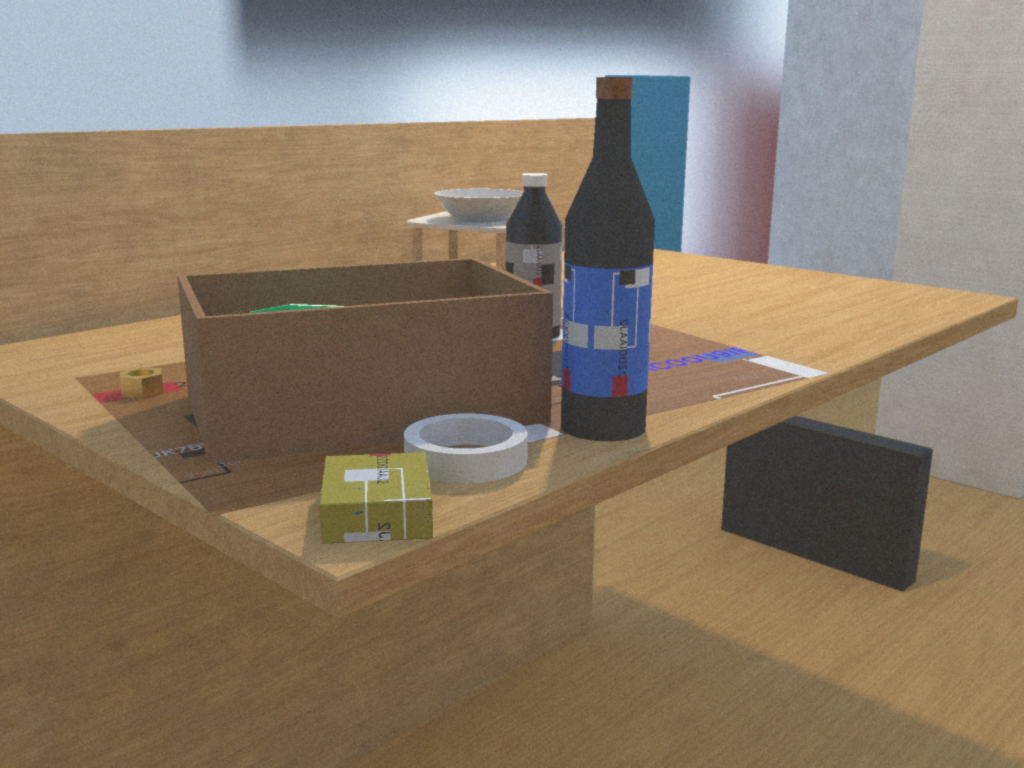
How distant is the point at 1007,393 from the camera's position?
2910 millimetres

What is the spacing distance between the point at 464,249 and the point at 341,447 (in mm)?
933

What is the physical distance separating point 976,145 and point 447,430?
8.190 feet

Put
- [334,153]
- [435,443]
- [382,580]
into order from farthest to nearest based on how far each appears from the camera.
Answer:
[334,153] → [435,443] → [382,580]

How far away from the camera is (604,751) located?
5.979 feet

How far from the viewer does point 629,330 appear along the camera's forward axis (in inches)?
33.48

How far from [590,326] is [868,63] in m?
4.812

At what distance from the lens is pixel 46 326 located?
1.250 m

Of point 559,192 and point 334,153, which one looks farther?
point 559,192

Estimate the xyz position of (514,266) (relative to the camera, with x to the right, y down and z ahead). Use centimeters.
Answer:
(0.3, -13.9, 120.3)

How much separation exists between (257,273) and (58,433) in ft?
0.760

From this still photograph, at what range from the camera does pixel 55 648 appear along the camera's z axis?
134.3 centimetres

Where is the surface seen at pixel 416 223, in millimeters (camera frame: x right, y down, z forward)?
(-138, -233, 1471)

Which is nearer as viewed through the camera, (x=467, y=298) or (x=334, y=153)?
(x=467, y=298)

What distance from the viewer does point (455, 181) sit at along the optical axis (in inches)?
66.70

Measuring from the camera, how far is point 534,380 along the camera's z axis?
0.905 meters

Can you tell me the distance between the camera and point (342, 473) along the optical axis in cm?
72.2

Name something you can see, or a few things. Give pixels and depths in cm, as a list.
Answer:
- bowl (479, 206): 143.6 cm
- bottle (607, 283): 83.6 cm
